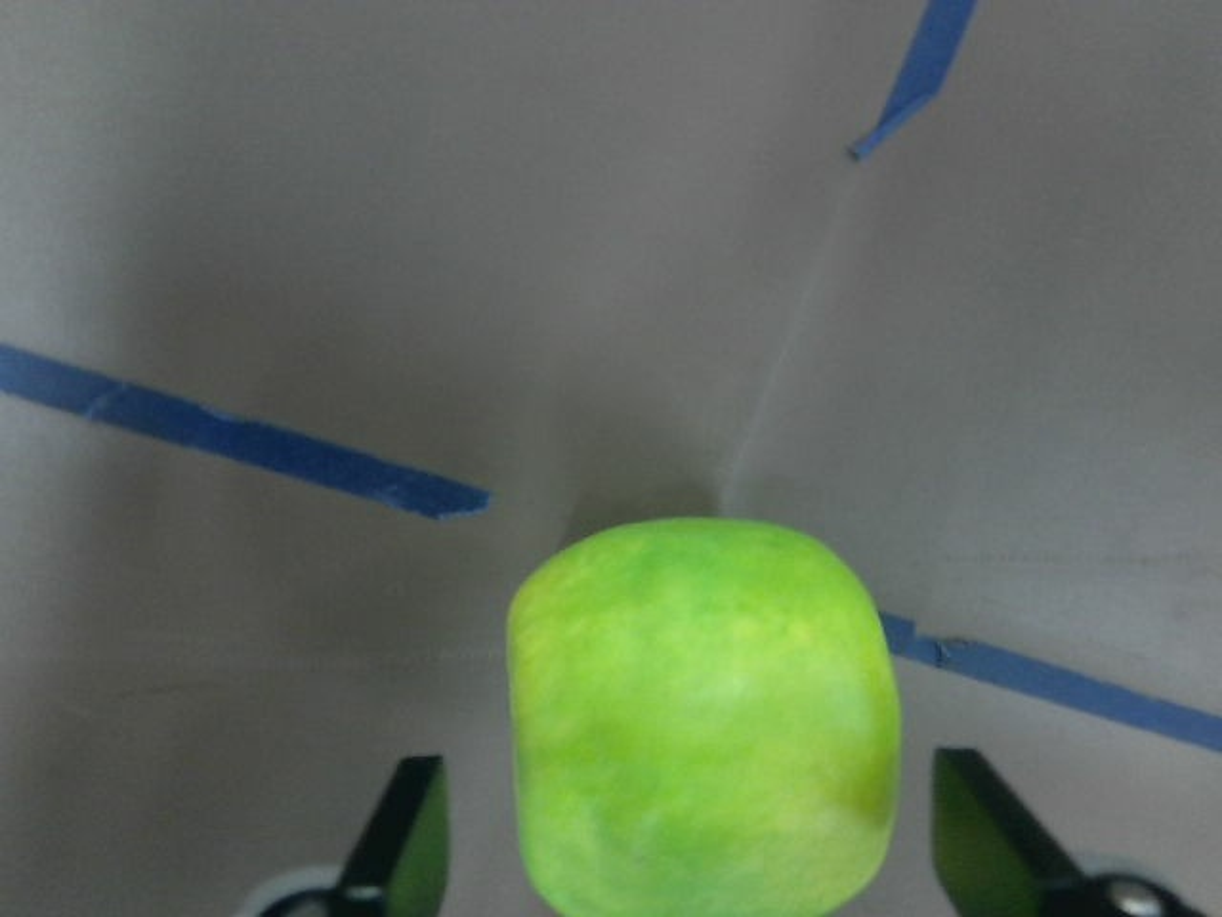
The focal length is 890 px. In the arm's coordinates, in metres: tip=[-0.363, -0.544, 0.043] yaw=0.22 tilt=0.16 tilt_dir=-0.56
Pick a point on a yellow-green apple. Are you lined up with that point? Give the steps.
Yellow-green apple: pixel (703, 746)
Spot straight below the gripper: (684, 779)
Offset right in the picture ≈ 0.001 m
Offset up in the picture ≈ 0.013 m
Picture right, in the arm's axes = (cos(yaw), sin(yaw)) = (cos(0.22), sin(0.22)) = (0.976, 0.218)
Picture up, in the arm's axes = (-sin(yaw), cos(yaw)) = (-0.218, 0.976)
Move = offset right × picture right + offset up × picture up = 0.001 × (0.976, 0.218) + 0.013 × (-0.218, 0.976) = (-0.002, 0.013) m
New position = tip + move = (-0.363, -0.544) + (-0.002, 0.013) = (-0.365, -0.531) m
Distance to move = √((-0.002)² + 0.013²) = 0.013 m
Lined up (within 0.02 m)? 0.013 < 0.02, so yes
